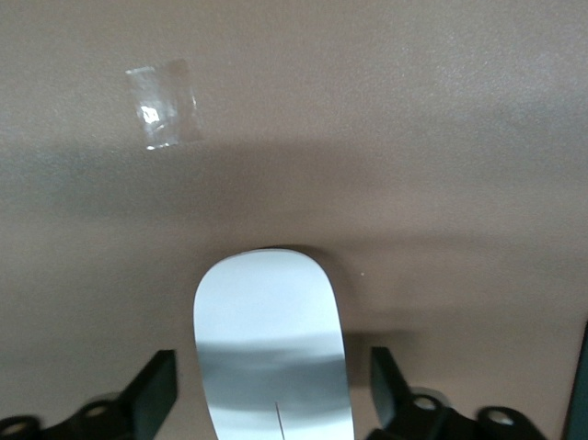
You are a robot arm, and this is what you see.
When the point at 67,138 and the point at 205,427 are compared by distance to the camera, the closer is the point at 67,138.
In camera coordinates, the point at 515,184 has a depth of 5.6 inches.
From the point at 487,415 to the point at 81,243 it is 6.4 inches.
